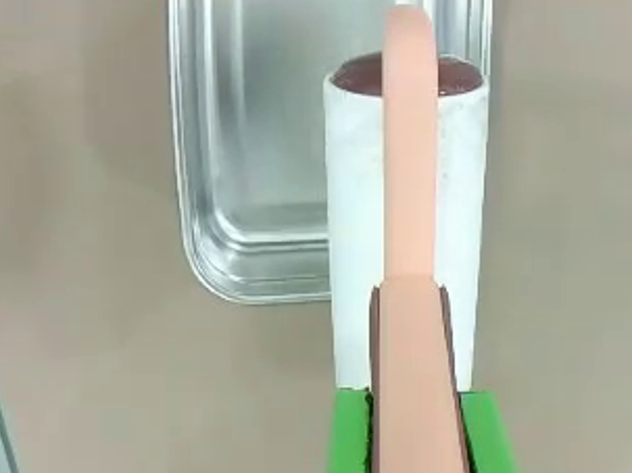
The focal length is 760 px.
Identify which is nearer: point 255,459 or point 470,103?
point 470,103

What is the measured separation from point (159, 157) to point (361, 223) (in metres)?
0.189

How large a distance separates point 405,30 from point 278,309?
0.238 metres

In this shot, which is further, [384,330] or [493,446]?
[384,330]

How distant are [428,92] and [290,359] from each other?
25.7 cm

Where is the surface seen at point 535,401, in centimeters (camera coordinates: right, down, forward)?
(12.7, 9.7, 42.3)

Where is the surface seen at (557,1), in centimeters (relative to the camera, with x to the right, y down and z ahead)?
(11.8, -11.9, 35.0)

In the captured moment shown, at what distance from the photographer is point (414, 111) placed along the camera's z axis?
0.161 meters

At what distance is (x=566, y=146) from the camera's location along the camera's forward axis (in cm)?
37.5

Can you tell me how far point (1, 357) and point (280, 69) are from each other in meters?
0.209

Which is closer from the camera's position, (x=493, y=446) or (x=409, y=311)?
(x=493, y=446)

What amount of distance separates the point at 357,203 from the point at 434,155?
0.032 metres

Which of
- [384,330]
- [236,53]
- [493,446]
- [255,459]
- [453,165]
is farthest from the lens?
[255,459]

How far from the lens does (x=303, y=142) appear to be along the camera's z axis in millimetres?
361

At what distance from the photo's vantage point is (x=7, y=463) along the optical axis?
562mm

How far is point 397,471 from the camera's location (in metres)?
0.121

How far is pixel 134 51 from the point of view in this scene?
0.339 m

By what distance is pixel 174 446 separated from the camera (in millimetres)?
406

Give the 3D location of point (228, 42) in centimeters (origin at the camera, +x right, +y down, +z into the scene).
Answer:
(-4.2, -8.9, 34.0)

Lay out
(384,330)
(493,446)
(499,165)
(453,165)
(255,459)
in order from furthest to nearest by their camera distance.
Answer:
(255,459) > (499,165) > (453,165) > (384,330) > (493,446)

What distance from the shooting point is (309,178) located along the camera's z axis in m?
0.366

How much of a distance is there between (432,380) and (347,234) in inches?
2.47

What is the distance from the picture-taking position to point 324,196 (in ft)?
1.212
